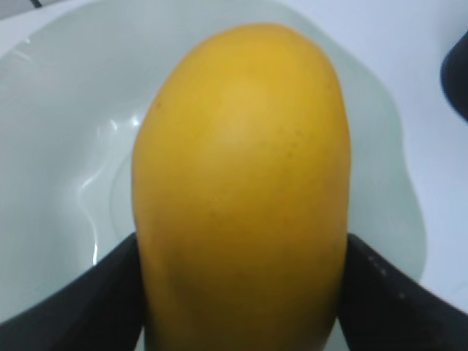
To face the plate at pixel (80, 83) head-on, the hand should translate 3.4 inches to the left and 1.8 inches up.
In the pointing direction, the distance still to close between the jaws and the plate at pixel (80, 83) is 4.0 inches.
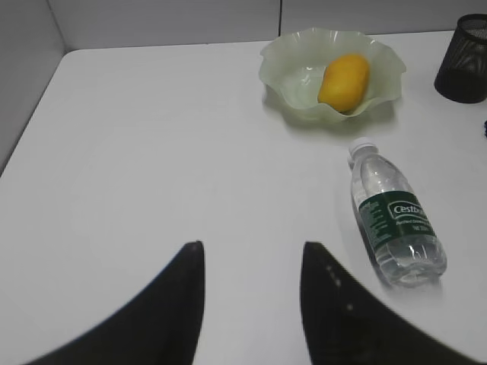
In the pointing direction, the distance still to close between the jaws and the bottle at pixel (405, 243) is 7.7 inches.
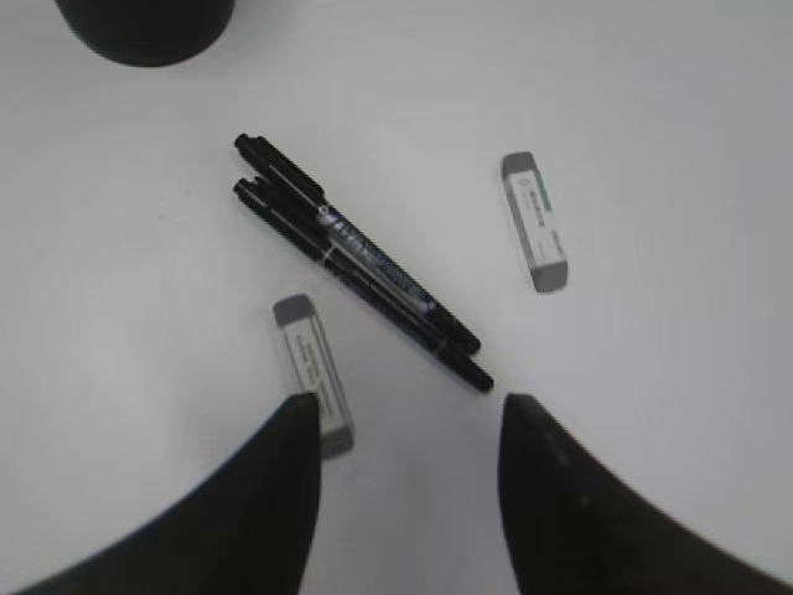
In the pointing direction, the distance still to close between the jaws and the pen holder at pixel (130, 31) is 6.6 inches.
